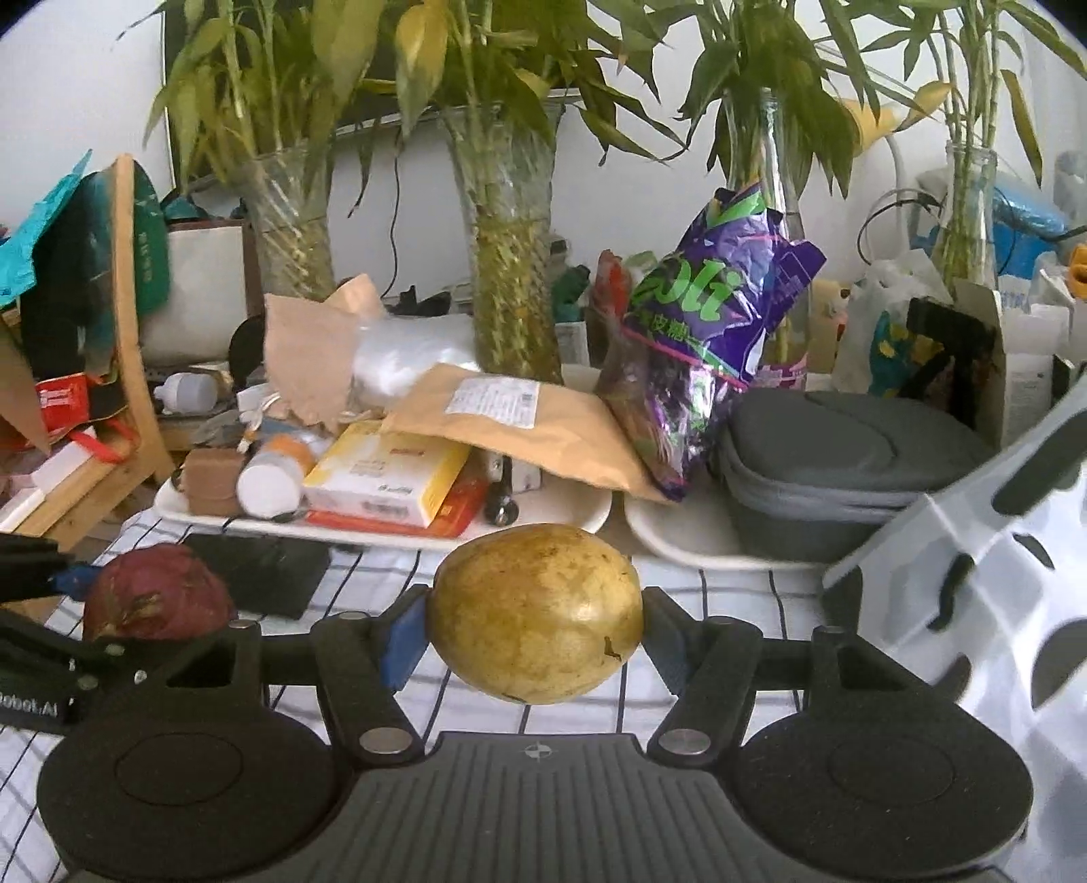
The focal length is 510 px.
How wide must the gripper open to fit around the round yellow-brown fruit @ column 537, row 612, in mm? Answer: 54
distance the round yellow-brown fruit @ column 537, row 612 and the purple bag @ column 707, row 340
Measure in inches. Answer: 10.2
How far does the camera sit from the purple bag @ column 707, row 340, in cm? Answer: 31.4
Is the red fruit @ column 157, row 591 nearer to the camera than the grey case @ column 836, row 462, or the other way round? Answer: red fruit
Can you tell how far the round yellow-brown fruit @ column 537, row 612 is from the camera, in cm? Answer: 11.2
